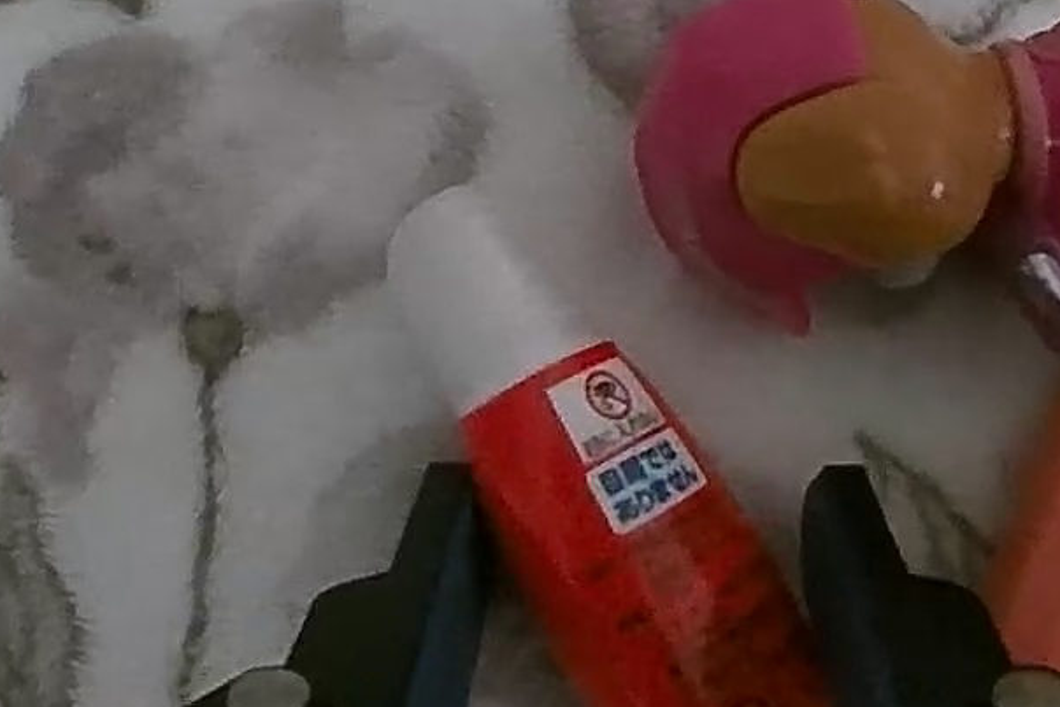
Question: Which way along the image's horizontal axis does the white cap at (x=479, y=311) need to go to meet the small doll at (x=811, y=135)? Reply with left or right.
Answer: right

Question: With the white cap at (x=479, y=311) as the fixed target, is the small doll at (x=811, y=135) moved down or up in the image?
Answer: down

Question: Does the white cap at (x=479, y=311) have a width above 0.6 centimetres? Write 1 for yes and 0 for no.
Answer: 1

